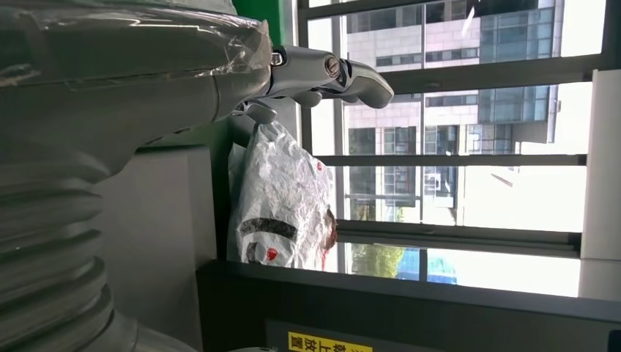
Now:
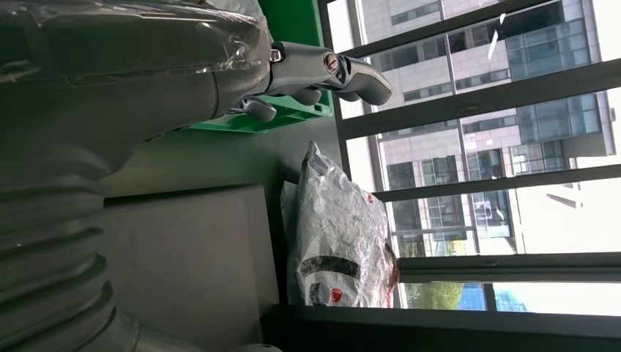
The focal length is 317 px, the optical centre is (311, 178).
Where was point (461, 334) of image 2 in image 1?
[365, 297]
